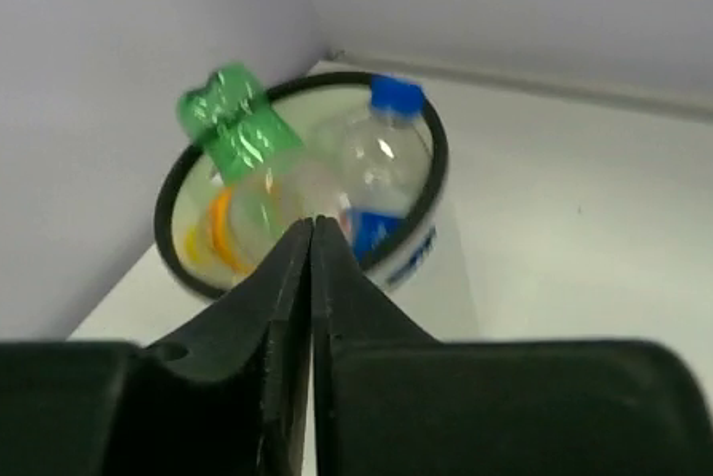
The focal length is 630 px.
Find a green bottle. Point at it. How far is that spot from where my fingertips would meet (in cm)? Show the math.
Where the fingertips would meet: pixel (314, 234), depth ~ 14.9 cm
Green bottle: pixel (228, 117), depth ~ 39.7 cm
Ahead = object depth - fingertip depth = 39.7 - 14.9 = 24.8 cm
Right of the fingertips ~ -6.2 cm
Down from the fingertips ~ -4.2 cm
Distance = sqrt(ahead**2 + right**2 + down**2) = sqrt(24.8**2 + (-6.2)**2 + (-4.2)**2) = 25.9 cm
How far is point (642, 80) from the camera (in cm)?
69.3
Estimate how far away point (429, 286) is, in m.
0.591
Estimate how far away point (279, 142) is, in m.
0.408
